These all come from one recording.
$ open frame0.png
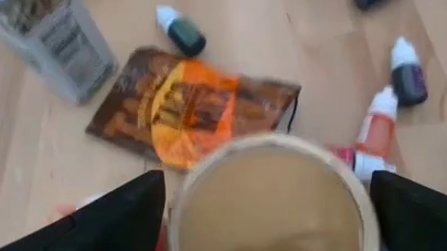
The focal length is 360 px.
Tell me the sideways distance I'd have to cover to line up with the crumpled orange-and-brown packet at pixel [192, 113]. left: 3.9 centimeters
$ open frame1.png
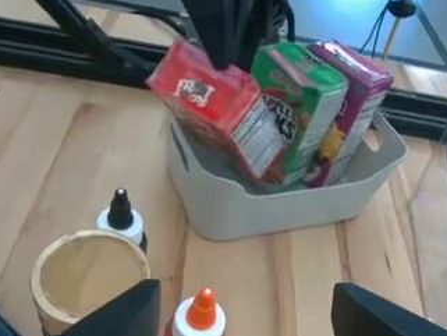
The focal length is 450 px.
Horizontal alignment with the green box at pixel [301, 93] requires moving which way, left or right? right
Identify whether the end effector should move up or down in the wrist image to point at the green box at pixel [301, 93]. up
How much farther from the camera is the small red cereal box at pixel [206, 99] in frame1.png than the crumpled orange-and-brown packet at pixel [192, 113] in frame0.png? 8.9 centimeters
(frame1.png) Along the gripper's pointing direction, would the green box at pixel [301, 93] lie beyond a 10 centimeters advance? yes
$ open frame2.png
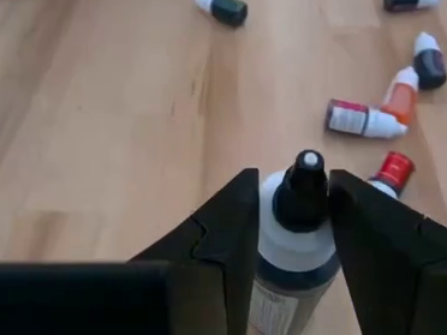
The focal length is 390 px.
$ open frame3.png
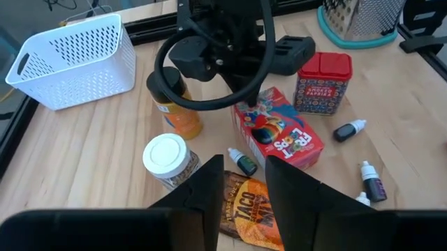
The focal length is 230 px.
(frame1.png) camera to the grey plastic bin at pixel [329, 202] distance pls approximately 40.2 centimeters
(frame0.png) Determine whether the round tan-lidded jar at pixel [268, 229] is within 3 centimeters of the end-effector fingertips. yes
